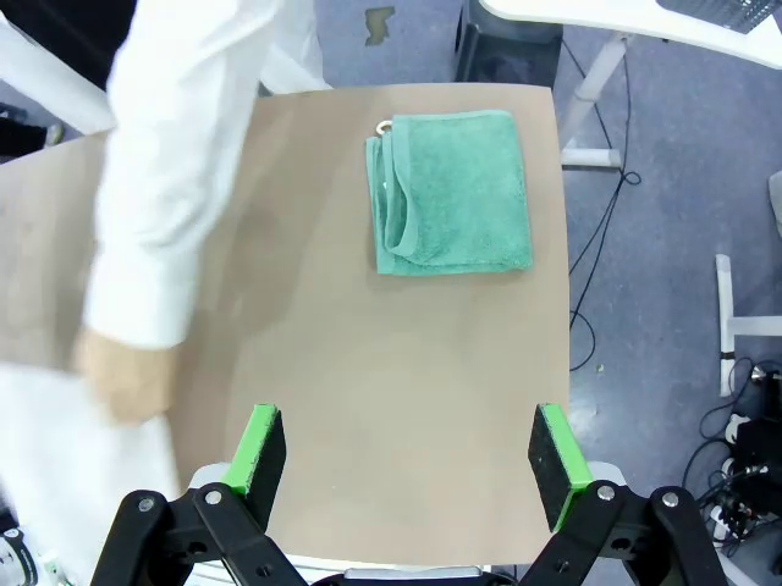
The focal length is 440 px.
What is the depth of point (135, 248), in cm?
32.7
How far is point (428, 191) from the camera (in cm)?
47.4
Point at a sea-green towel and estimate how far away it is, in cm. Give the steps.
Location: (444, 171)
Opposite edges: (371, 201), (523, 185)
Size in pixels = sqrt((523 - 371)^2 + (201 - 185)^2) = 153 px
Real size ≈ 17.4 cm
Depth = focal length * real size / size in pixels = 440 * 17.4 / 153 = 50.0 cm
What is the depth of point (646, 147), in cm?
133.7
